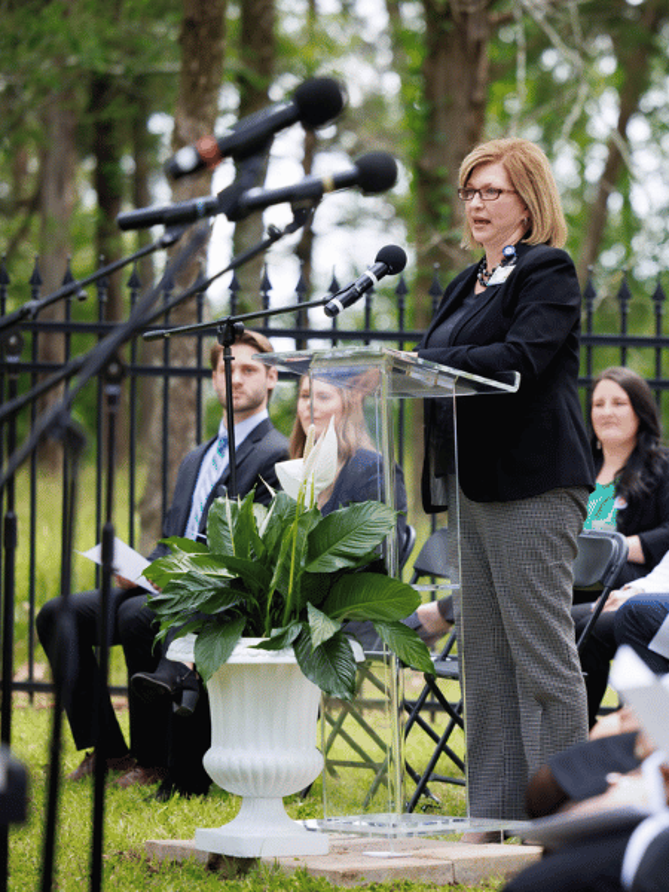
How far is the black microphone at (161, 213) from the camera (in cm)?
512.5
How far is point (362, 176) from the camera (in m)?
5.17
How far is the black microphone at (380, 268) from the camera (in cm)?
771.3
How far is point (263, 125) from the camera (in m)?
5.14
